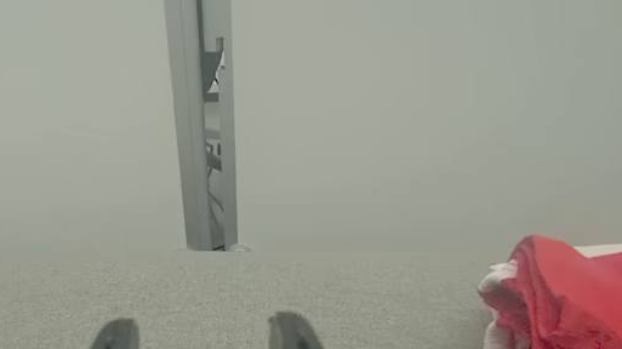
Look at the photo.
Who is nearer to the camera, pixel x=388, y=261 or pixel x=148, y=172?
Pixel x=388, y=261
Pixel x=381, y=259 from pixel x=359, y=89, distance?
31.8 cm
Is it pixel x=147, y=264 or pixel x=359, y=89 that's farther from the camera?
Pixel x=359, y=89
Which of these is closer to the viewer: pixel x=381, y=259 or pixel x=50, y=46?
Pixel x=381, y=259
Straight-line distance, pixel x=50, y=46 to pixel x=147, y=264?
37.9 cm
Can you estimate how far pixel x=454, y=219 is from pixel x=148, y=172?
38.2 cm
